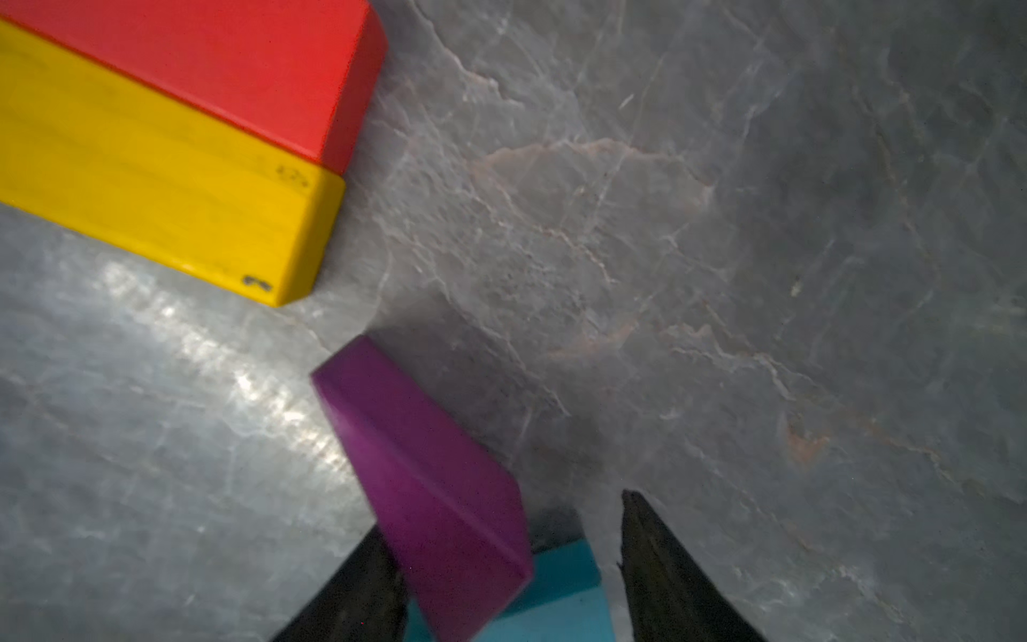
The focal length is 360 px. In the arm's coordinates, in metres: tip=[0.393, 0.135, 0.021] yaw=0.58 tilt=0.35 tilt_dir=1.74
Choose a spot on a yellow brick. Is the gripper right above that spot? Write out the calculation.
Yellow brick: pixel (115, 161)
Where the gripper would land: (511, 500)
Error right in the picture ≈ -0.075 m
Error up in the picture ≈ 0.080 m
Picture right, in the arm's axes = (cos(yaw), sin(yaw)) = (cos(0.58), sin(0.58)) = (0.836, 0.548)
Picture up, in the arm's axes = (-sin(yaw), cos(yaw)) = (-0.548, 0.836)
Move = error right × picture right + error up × picture up = -0.075 × (0.836, 0.548) + 0.080 × (-0.548, 0.836) = (-0.107, 0.026) m
Target = tip + move = (0.393, 0.135) + (-0.107, 0.026) = (0.286, 0.161) m
Length of the move = √((-0.107)² + 0.026²) = 0.110 m
Lined up (within 0.02 m)? 0.110 ≥ 0.02, so no
